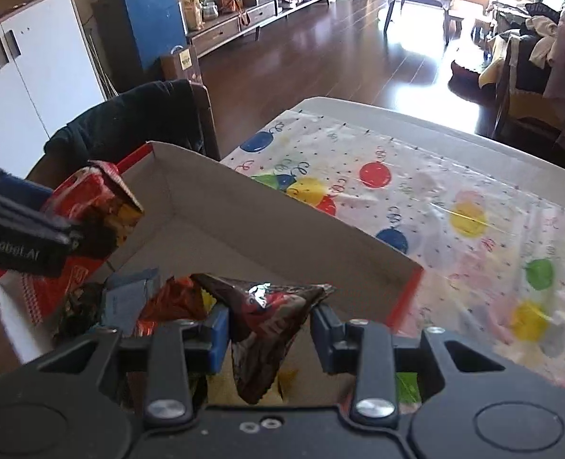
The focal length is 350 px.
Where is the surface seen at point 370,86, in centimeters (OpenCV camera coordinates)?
(58.8, -94.6, 217.6)

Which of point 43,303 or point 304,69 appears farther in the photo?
point 304,69

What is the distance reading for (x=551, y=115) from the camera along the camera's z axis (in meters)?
1.342

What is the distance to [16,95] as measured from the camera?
1.257m

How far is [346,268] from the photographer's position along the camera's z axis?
0.860ft

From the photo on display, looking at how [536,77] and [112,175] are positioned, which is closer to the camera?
[112,175]

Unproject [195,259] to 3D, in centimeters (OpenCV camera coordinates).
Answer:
(-9.0, 3.2, 35.9)

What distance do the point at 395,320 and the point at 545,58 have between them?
1766 millimetres

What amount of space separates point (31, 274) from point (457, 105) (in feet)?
7.821

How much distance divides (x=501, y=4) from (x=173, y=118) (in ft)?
8.595

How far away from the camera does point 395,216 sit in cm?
38.4

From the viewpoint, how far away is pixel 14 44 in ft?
3.732

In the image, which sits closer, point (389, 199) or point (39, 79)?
point (389, 199)

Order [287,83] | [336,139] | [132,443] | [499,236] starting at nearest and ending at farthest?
1. [132,443]
2. [499,236]
3. [336,139]
4. [287,83]

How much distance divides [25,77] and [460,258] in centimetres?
186.3

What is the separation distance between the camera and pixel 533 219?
1.184ft

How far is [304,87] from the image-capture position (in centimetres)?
220.9

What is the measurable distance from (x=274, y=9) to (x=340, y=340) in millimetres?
3374

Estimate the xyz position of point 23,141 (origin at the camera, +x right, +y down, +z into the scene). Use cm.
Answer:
(-129.3, -43.5, 138.4)

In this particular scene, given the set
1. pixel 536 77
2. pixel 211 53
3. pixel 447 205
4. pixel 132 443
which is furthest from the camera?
pixel 211 53

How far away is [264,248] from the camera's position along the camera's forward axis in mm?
323

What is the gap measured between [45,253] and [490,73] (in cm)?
208.9

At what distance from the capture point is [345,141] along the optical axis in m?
0.480
